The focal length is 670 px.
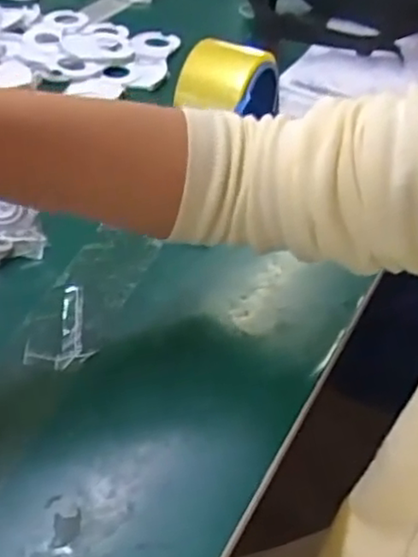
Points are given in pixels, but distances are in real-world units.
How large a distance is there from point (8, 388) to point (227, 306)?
16.1 cm

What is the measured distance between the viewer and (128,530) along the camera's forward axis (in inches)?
13.96

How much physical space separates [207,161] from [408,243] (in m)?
0.12

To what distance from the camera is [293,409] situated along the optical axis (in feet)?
1.38

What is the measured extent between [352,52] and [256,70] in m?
0.26

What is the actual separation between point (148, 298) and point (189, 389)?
0.08 m

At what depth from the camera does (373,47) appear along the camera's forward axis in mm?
766

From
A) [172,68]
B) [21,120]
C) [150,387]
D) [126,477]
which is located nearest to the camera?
[21,120]

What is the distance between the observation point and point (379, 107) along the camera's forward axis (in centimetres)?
34.9

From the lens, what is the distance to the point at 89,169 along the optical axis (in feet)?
1.17

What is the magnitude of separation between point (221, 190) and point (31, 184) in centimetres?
10.5

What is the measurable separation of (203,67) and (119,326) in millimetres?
235

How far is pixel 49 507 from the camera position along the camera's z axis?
1.183ft

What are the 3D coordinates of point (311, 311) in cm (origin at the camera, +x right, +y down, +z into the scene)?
(7.3, 2.4, 48.1)

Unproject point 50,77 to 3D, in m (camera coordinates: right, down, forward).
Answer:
(-0.165, -0.209, 0.704)

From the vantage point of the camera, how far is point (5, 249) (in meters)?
0.49

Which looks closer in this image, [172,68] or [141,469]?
[141,469]

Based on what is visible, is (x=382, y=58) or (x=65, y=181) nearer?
(x=65, y=181)

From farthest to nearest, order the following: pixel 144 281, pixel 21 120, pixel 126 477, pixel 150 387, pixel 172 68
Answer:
pixel 172 68, pixel 144 281, pixel 150 387, pixel 126 477, pixel 21 120

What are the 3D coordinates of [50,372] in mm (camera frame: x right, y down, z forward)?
(-101, 60, 426)

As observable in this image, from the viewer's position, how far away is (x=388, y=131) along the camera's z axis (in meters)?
0.33

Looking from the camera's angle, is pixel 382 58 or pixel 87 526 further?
pixel 382 58

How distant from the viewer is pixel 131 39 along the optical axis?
772 millimetres
